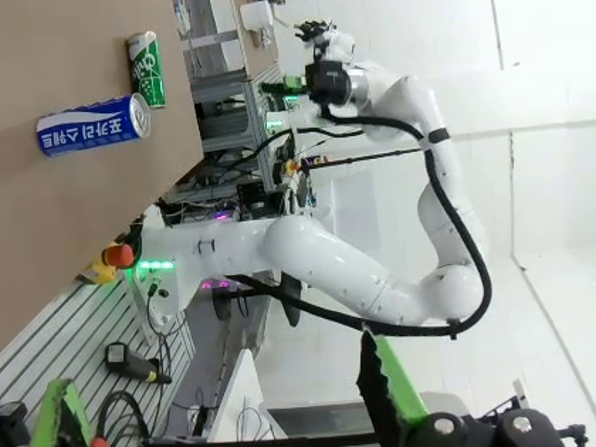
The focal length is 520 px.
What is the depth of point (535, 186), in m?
3.817
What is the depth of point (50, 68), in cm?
61.8
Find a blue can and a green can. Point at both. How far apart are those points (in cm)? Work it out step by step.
Blue can: at (117, 119), depth ≈ 55.8 cm
Green can: at (142, 44), depth ≈ 82.9 cm
Difference across the image ≈ 19.2 cm
Depth difference = 82.9 − 55.8 = 27.1 cm
Straight-line distance = √(difference across the image² + depth difference²) = √(19.2² + 27.1²) = 33.2 cm
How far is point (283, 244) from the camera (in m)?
0.973
